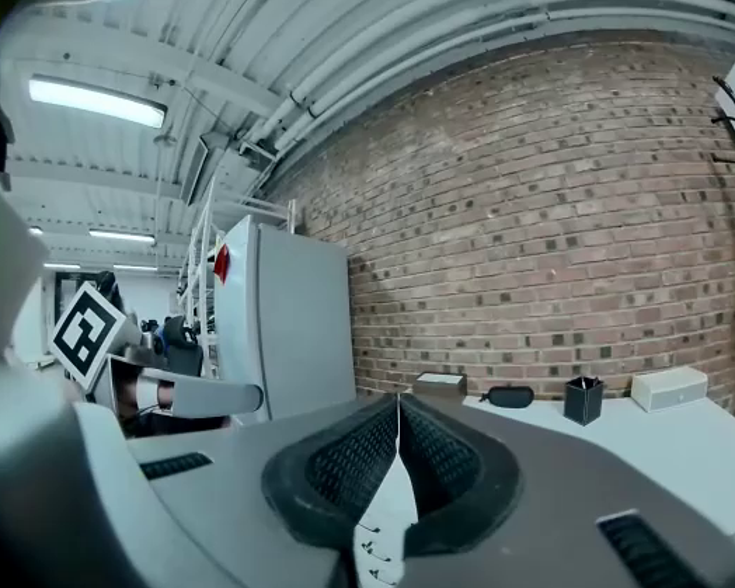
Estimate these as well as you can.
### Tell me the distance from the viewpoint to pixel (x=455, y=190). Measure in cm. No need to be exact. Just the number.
83

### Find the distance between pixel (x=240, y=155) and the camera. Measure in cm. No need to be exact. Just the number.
158

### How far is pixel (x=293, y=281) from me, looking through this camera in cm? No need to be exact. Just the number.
89

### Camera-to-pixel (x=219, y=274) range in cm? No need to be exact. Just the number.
86

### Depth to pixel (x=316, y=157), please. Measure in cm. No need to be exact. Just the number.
154

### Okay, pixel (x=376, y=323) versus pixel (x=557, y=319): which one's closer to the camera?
pixel (x=557, y=319)

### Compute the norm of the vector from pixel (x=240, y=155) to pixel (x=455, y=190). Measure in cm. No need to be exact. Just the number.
187

